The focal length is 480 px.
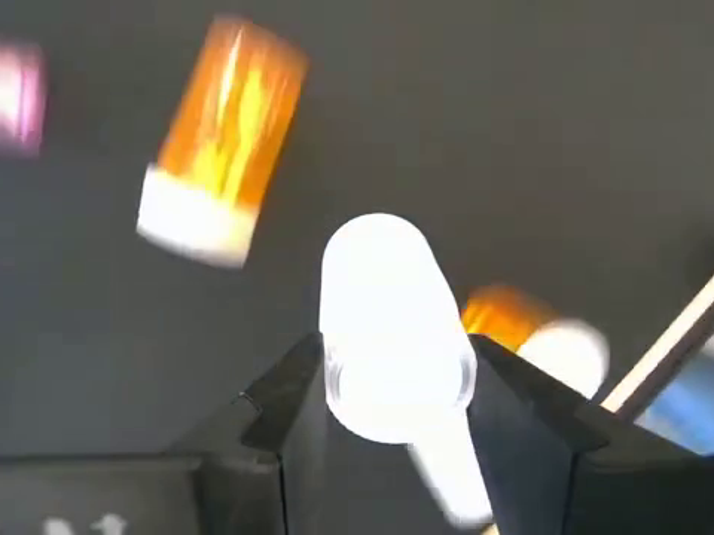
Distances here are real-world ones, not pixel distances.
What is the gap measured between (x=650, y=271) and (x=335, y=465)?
22.1cm

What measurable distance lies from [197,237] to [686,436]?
1.761ft

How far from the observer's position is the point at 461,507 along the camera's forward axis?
240 mm

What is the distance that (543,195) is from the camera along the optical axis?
0.26m

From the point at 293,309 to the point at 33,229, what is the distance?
120 millimetres

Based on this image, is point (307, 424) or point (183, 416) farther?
point (183, 416)

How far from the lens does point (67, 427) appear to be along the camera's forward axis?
0.23m

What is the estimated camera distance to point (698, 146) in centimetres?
26.9

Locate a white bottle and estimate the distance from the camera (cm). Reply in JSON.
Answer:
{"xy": [384, 335], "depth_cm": 10.2}

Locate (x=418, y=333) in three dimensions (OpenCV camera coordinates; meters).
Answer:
(0.013, 0.014, 0.101)

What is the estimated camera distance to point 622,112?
0.824 feet

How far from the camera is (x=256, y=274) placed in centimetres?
23.2

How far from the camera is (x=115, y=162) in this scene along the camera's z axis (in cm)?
20.2

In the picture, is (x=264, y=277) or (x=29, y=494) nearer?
(x=29, y=494)

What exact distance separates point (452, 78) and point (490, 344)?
16.3 centimetres

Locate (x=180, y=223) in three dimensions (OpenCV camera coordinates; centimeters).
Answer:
(-6.7, -1.7, 18.1)

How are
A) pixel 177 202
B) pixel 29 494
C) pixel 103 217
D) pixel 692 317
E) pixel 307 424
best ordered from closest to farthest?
pixel 29 494 → pixel 307 424 → pixel 177 202 → pixel 103 217 → pixel 692 317

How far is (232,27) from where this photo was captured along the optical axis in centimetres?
19.6
